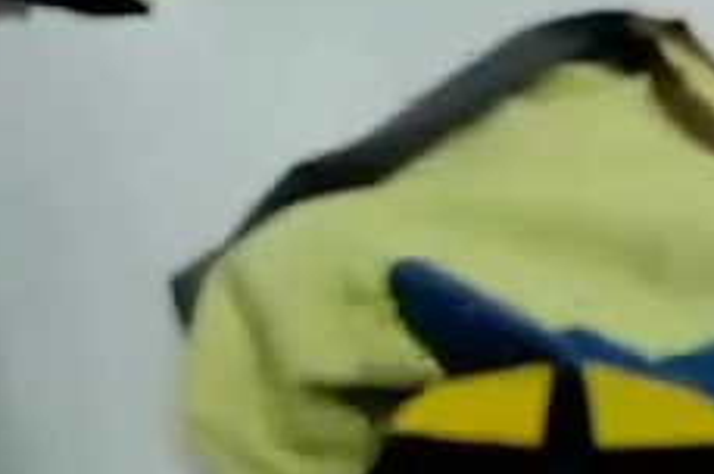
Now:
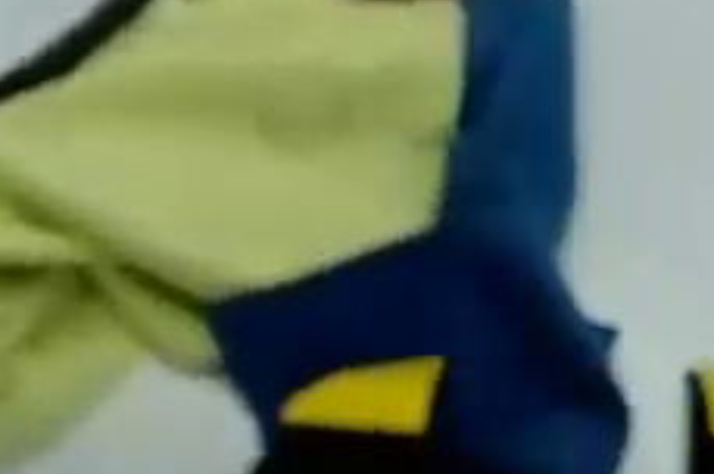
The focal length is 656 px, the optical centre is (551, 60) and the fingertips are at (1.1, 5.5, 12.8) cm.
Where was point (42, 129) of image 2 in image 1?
[395, 228]
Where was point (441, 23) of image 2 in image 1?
out of view
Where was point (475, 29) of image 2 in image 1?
out of view
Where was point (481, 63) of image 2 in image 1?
out of view
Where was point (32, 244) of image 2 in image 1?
[392, 354]
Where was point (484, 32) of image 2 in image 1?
out of view
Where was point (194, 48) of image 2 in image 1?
[548, 170]
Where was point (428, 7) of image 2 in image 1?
out of view
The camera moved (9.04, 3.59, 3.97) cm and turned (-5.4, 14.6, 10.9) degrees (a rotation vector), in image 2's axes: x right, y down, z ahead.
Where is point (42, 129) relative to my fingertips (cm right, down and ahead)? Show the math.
In image 1: (395, 228)
Lens distortion: too large to triangulate
Depth ≈ 20.7 cm
Right of the camera ≈ -20.8 cm
Down from the camera ≈ 2.8 cm
From the fingertips = (right, down, depth) - fingertips = (-20.8, 2.8, 20.7) - (1.1, 5.5, 12.8) = (-21.9, -2.7, 7.9) cm
Would closing now pinch that exact spot? no
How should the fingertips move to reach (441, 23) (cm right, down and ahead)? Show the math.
In image 1: out of view, so can't triangulate
Depth ≈ 28.3 cm
Right of the camera = (x - centre x) × depth / focal length = (441 - 551) × 28.3 / 656 = -4.7 cm
Down from the camera = (y - centre y) × depth / focal length = (23 - 60) × 28.3 / 656 = -1.6 cm
From the fingertips = (right, down, depth) - fingertips = (-4.7, -1.6, 28.3) - (1.1, 5.5, 12.8) = (-5.8, -7.1, 15.5) cm
Would closing now pinch that exact spot? no
